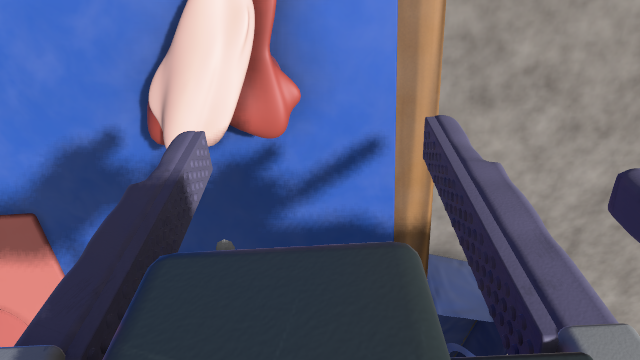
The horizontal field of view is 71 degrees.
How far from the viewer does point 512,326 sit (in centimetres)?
9.0

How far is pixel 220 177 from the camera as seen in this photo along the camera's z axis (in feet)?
1.362

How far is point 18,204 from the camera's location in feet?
1.413

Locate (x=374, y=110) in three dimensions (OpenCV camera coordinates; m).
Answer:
(0.047, -0.059, 0.381)

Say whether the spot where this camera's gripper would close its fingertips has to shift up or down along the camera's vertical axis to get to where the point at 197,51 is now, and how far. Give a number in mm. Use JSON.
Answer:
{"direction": "up", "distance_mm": 74}

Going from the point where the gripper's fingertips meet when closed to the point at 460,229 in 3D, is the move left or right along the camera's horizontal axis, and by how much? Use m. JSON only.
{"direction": "right", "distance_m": 0.040}

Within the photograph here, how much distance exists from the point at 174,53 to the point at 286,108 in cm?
8.8

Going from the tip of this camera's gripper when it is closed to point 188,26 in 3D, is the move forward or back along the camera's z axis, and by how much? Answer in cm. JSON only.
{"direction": "forward", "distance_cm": 13.7}

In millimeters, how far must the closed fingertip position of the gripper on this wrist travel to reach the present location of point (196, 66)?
175

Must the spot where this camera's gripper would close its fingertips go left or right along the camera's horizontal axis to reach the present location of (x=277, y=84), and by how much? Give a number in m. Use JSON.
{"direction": "left", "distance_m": 0.030}

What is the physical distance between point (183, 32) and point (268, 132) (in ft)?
0.304

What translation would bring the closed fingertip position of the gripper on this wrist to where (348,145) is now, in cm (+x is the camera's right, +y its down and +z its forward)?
(2.7, -1.7, 23.0)

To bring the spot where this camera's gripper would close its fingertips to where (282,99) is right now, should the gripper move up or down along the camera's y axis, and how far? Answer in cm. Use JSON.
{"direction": "up", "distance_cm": 4.7}

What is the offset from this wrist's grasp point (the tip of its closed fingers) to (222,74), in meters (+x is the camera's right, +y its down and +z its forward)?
(-0.066, -0.060, 0.143)

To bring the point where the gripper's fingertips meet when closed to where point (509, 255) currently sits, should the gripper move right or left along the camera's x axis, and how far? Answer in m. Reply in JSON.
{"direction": "right", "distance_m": 0.042}

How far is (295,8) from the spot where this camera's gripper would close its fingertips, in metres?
0.208

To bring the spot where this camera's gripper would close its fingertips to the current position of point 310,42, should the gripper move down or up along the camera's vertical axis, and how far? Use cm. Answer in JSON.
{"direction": "up", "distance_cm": 9.5}

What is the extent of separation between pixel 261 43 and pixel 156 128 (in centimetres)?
10.4

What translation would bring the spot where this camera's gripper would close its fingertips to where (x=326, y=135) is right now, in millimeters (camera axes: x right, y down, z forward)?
(7, -26, 225)

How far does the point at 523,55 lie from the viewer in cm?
111.8
